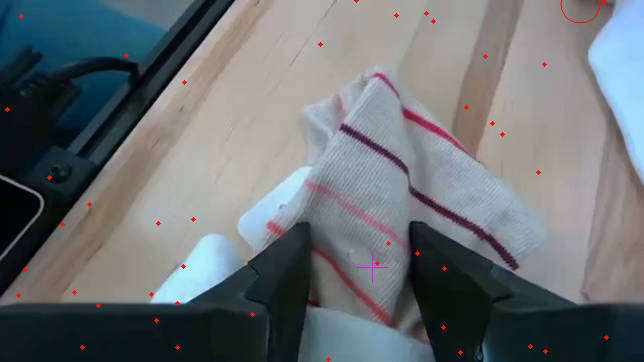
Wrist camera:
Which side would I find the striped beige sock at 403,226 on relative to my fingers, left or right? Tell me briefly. My answer: right.
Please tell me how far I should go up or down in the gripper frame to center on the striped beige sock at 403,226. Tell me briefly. Nudge it 0.3 inches up.
